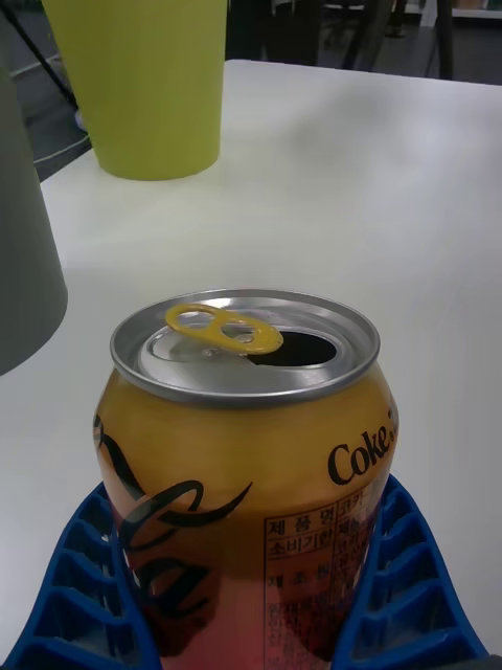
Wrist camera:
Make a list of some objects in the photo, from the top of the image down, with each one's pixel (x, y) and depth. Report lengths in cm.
1. yellow-green cup: [145, 76], 40.7 cm
2. gray cup: [33, 295], 28.1 cm

